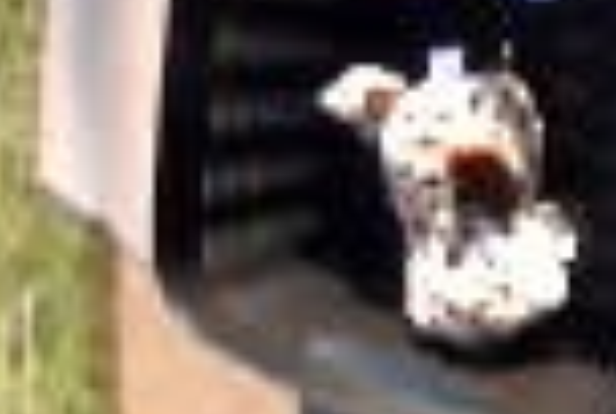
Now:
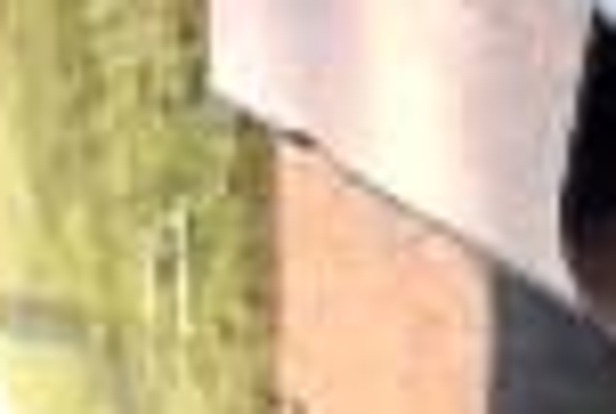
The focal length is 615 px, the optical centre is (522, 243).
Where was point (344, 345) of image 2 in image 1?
out of view
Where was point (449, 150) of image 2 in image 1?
hidden
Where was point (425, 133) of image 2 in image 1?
hidden
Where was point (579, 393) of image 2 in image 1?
out of view
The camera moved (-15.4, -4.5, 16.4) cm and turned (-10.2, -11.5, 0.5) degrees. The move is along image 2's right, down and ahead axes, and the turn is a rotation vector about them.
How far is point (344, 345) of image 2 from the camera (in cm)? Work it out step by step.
Match in image 1: out of view, so can't triangulate
Depth by eye ≈ 159.9 cm
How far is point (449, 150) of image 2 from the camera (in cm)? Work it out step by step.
Match in image 1: hidden, so can't triangulate
Depth by eye ≈ 39.7 cm
